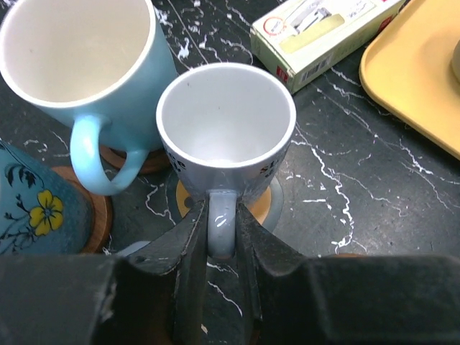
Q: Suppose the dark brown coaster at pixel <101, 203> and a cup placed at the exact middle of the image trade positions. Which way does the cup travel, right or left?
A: Left.
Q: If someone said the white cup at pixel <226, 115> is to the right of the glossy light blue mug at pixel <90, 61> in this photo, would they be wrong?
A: No.
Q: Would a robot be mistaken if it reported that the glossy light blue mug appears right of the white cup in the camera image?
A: Yes.
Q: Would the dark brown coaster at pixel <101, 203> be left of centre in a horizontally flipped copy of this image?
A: No.
